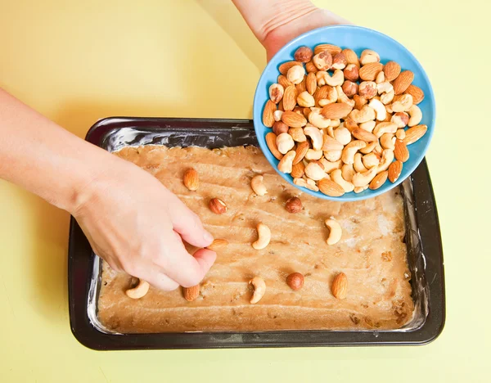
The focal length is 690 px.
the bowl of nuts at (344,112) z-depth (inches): 23.5
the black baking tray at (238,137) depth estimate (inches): 24.9
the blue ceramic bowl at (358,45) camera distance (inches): 24.1
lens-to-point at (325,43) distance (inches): 24.0
